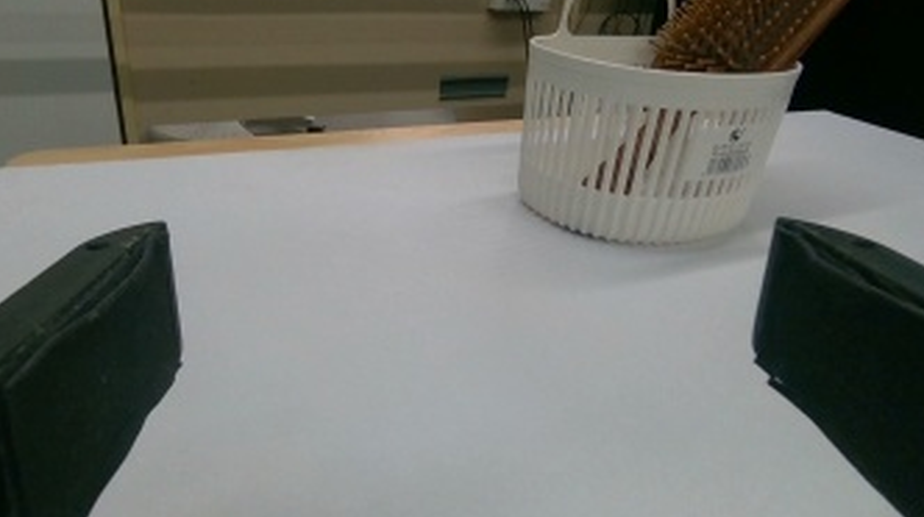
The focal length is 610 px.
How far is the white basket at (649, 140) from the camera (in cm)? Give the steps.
Physical span ≈ 14.2 cm
Opposite edges: (530, 60), (767, 152)
Span in the image = √((767 - 530)² + (152 - 60)²) = 254 px
Depth = focal length · physical span / span in the image = 610 · 14.2 / 254 = 34.1 cm
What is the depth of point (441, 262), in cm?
31.9
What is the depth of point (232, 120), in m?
1.477
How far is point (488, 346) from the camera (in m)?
0.255
